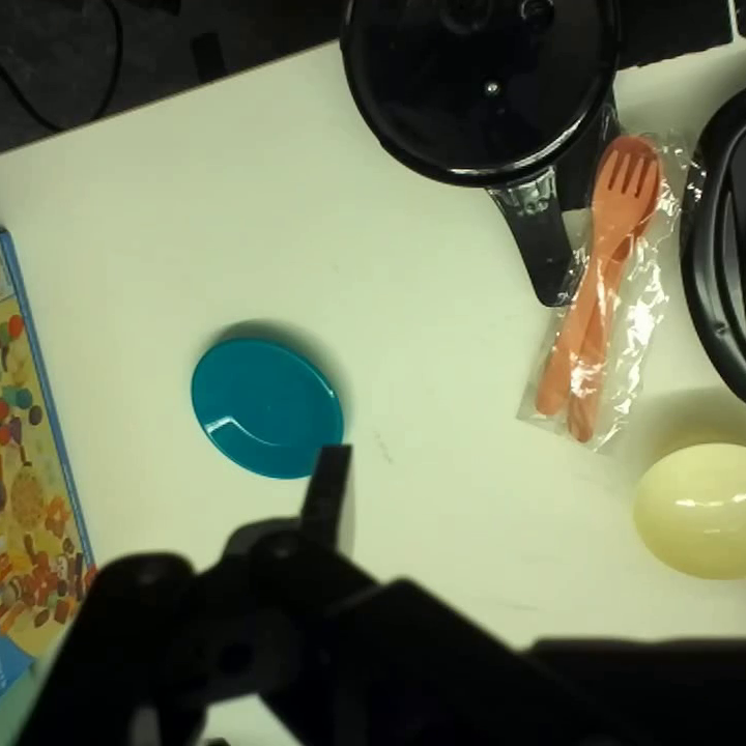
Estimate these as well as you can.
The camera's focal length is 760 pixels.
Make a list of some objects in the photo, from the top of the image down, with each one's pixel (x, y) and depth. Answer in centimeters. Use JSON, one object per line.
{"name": "black pot", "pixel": [508, 98], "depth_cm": 34.2}
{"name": "orange plastic fork", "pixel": [625, 196], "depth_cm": 34.3}
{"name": "clear plastic bag", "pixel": [586, 379], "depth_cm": 39.5}

